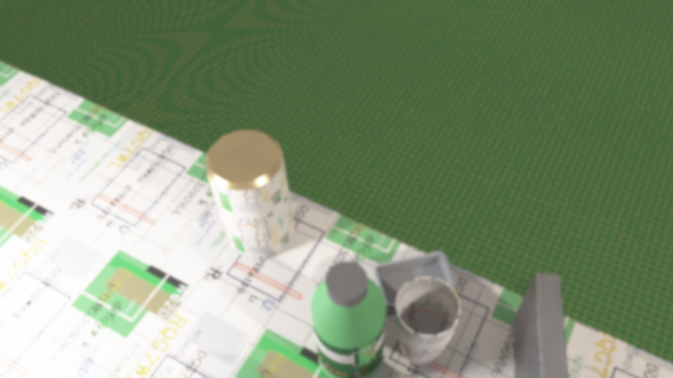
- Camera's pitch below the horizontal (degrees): 55
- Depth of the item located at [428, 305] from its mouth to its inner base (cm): 8
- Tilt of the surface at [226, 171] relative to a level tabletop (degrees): 1
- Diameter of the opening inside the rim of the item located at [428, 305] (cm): 5
